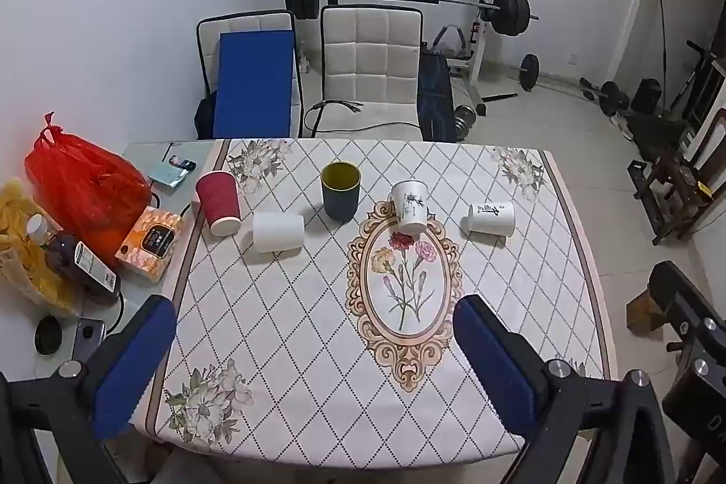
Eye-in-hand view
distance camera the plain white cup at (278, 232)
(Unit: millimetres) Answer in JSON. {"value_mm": 585}
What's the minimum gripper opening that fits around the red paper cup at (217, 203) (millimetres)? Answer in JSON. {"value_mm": 77}
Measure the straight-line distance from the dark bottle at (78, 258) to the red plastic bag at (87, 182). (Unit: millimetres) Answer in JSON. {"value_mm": 167}
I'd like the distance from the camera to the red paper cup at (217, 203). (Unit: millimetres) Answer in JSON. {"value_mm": 624}
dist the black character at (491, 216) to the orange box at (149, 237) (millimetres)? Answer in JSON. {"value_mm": 662}
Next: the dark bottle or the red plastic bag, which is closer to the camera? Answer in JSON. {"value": "dark bottle"}
